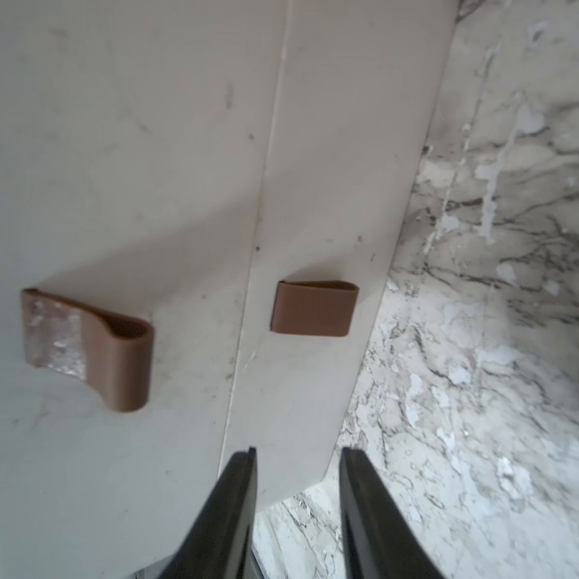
### Please tell me the depth of the brown handle as seen from the camera.
That's 0.130 m.

### Check whether the width of the brown handle is under 0.04 m.
yes

